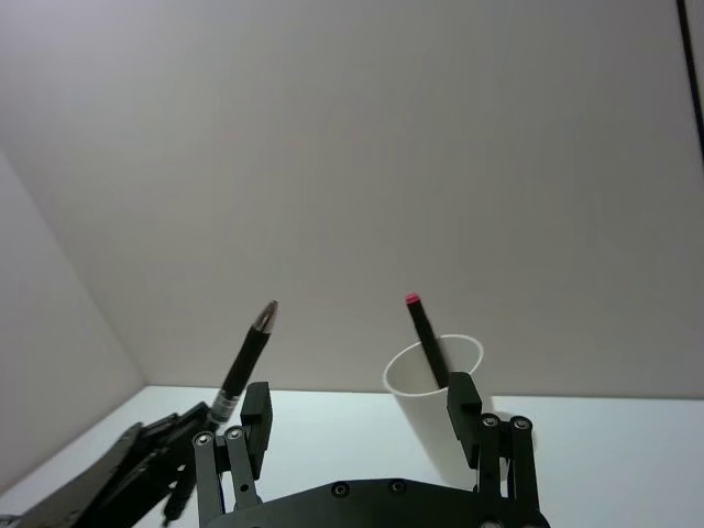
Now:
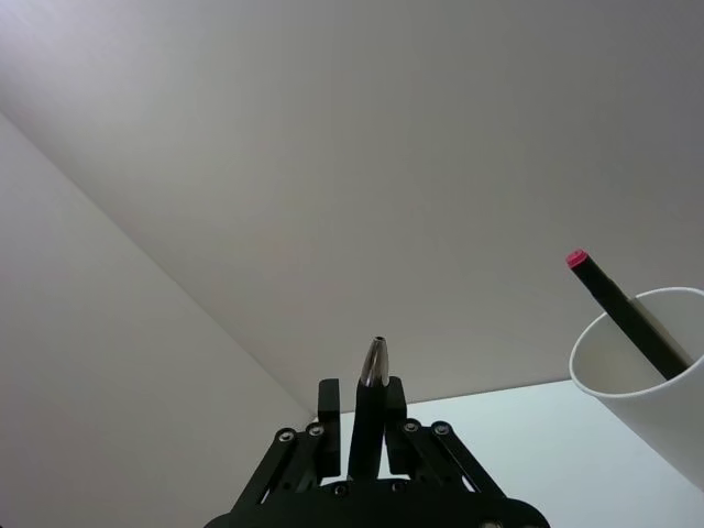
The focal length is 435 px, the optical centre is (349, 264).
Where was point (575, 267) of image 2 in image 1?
[409, 304]
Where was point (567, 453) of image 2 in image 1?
[364, 443]
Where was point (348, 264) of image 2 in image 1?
[234, 252]
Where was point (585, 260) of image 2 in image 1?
[417, 301]
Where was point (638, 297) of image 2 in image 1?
[441, 337]
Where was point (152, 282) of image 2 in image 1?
[14, 206]
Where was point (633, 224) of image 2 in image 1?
[453, 286]
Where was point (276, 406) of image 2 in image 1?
[112, 367]
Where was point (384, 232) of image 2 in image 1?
[276, 235]
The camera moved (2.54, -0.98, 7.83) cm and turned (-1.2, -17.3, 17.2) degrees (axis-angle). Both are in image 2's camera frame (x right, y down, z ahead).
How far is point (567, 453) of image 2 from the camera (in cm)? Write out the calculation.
Same point in image 1: (364, 443)
Lens distortion: small
Corrected for the turn = (364, 443) rotated by (1.2, 17.3, -17.2) degrees = (555, 412)
Shift in y = 412 - 453 = -41 px
Pixels from centre = 412 - 264 = 148 px
Depth = (focal length × move down - pixels from centre × move ahead) / shift = (435 × (-0.98) - 148 × 7.83) / (-41) = (-426.3 - 1158.84) / (-41) = -1585.14 / (-41) = 38.7 cm
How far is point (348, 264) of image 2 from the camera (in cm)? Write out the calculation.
Same point in image 1: (234, 252)
Lens distortion: small
Corrected for the turn = (234, 252) rotated by (1.2, 17.3, -17.2) degrees = (366, 258)
Shift in x = 366 - 348 = 18 px
Pixels from centre = 366 - 349 = 17 px
Depth = (focal length × move right - pixels from centre × move ahead) / shift = (435 × 2.54 - 17 × 7.83) / 18 = (1104.9 - 133.11) / 18 = 971.79 / 18 = 54.0 cm
